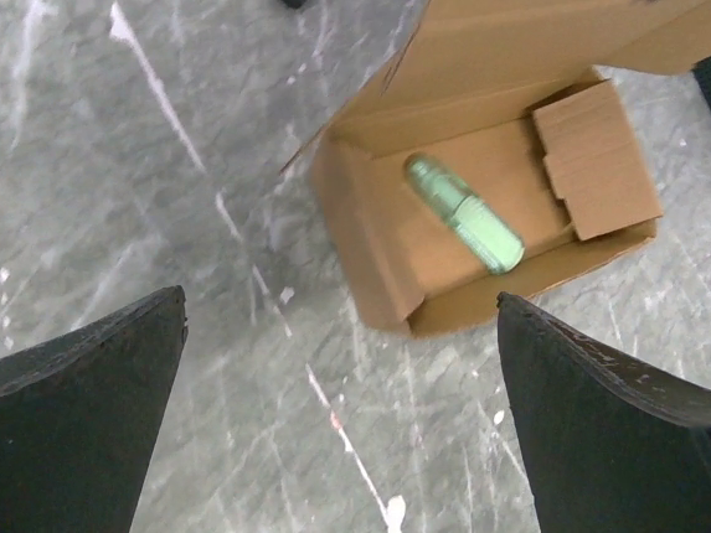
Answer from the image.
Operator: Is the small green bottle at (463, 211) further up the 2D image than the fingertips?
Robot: yes
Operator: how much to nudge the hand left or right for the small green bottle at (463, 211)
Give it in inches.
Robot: right: 2.4 inches
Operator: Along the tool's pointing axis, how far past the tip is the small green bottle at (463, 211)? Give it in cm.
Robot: approximately 12.3 centimeters
